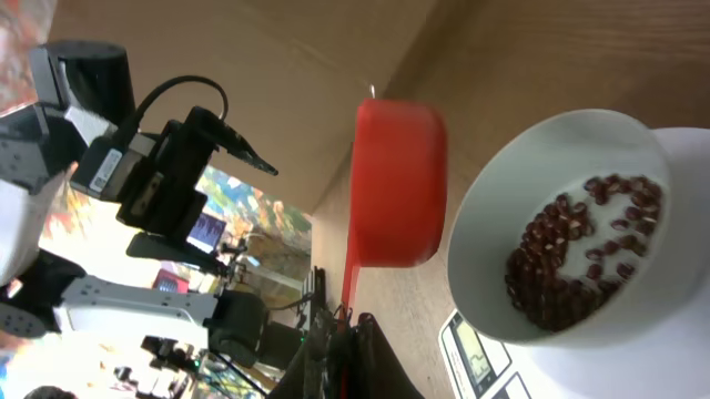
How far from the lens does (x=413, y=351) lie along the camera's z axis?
0.354 m

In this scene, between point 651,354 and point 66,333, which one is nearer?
point 651,354

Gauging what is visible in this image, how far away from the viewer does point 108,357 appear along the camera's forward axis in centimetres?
263.4

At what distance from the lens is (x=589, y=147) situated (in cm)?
18.9

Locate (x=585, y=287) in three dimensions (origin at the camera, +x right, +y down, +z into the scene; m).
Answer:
(0.117, 0.044, 0.179)

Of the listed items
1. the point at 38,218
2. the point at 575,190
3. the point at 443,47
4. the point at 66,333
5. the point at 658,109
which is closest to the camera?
the point at 575,190

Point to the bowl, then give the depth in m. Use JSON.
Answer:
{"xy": [487, 222], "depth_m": 0.229}

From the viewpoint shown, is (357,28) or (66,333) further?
(357,28)

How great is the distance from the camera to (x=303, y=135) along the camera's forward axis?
98.3 cm

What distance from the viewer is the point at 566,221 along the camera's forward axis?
0.205 meters

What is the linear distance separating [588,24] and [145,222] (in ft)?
1.457

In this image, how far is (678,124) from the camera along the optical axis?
0.721 feet

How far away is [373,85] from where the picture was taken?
3.063 feet

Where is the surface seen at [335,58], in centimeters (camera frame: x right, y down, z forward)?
(-4.1, -35.4, 90.2)

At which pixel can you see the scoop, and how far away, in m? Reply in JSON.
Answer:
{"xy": [401, 182], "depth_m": 0.097}

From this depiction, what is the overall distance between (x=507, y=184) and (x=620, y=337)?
0.102m

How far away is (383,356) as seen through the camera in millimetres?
68

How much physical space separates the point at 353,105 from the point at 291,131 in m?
0.181

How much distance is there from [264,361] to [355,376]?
496mm
